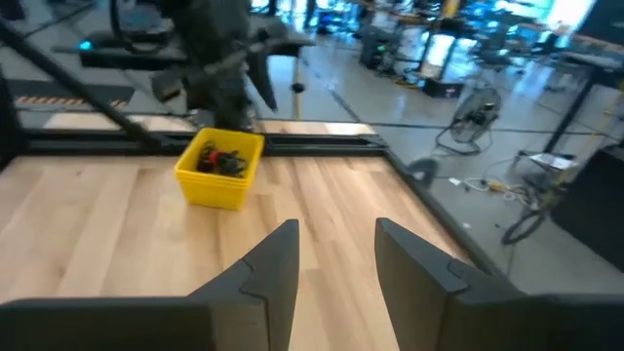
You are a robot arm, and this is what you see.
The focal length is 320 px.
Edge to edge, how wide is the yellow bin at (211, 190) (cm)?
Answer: About 12.0 centimetres.
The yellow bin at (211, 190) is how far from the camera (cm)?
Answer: About 49.0 centimetres.
